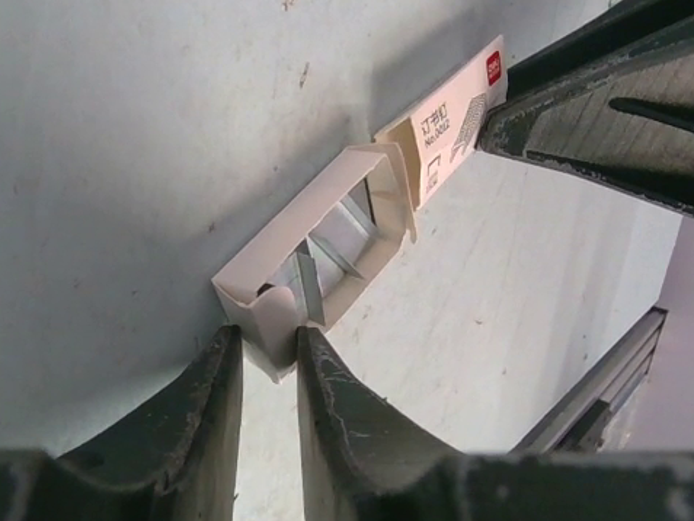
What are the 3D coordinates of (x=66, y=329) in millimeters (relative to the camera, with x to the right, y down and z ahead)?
(-53, 13, 112)

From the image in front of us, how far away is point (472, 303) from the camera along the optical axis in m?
0.271

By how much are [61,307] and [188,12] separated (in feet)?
0.197

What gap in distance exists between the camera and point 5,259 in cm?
9.8

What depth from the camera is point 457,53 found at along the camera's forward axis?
0.661ft

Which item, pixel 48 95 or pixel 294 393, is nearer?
pixel 48 95

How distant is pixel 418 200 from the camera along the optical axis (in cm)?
18.0

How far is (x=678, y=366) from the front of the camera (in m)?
0.729

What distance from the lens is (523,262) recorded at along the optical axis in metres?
0.308

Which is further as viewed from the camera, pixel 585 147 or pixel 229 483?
pixel 585 147

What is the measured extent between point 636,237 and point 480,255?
11.31 inches

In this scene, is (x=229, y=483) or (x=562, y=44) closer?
(x=229, y=483)

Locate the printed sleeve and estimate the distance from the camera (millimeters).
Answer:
(450, 131), 182 millimeters

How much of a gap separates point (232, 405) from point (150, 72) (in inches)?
2.54

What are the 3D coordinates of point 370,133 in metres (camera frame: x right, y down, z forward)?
(0.006, -0.035, 0.174)

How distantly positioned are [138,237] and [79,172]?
19 mm

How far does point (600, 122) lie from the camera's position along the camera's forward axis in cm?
18.5

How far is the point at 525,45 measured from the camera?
0.241m
